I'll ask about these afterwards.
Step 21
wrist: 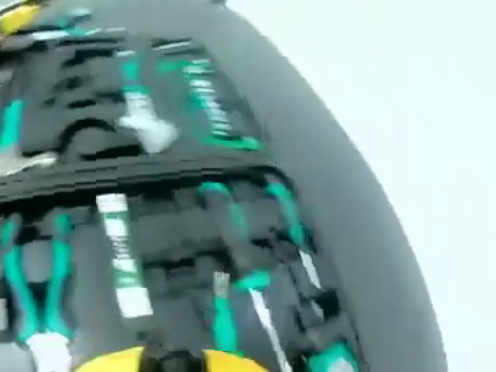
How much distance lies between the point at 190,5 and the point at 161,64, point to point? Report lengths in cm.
46.9 centimetres
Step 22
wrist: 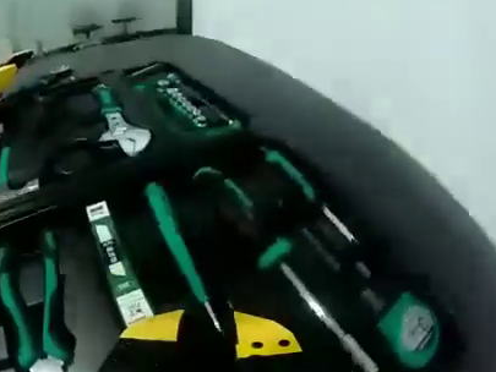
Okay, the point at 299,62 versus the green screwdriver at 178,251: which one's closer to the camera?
the green screwdriver at 178,251
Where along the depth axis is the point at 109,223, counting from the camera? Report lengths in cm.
16.6 centimetres
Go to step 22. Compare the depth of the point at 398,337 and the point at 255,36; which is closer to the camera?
the point at 398,337
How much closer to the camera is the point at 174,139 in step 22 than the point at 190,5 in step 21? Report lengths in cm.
42.4 centimetres
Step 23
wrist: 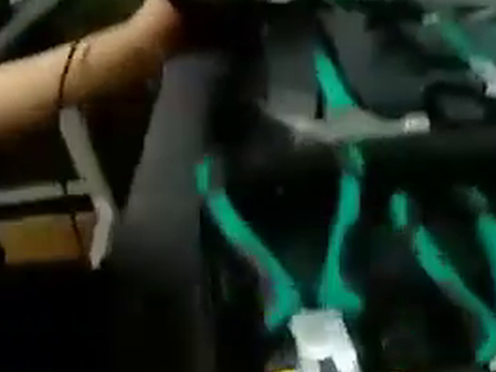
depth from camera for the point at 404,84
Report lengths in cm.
27.3 centimetres
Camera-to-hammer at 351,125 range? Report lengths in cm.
24.0 centimetres
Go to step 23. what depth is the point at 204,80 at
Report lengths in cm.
30.1 centimetres
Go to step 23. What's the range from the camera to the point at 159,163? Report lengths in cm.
23.7 centimetres
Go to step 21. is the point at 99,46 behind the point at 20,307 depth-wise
yes
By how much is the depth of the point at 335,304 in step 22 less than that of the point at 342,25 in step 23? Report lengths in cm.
21.2 centimetres
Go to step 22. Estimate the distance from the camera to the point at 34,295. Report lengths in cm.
11.2 centimetres
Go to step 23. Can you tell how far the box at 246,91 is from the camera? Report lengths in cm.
28.0 centimetres
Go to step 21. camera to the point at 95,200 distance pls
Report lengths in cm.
20.0 centimetres
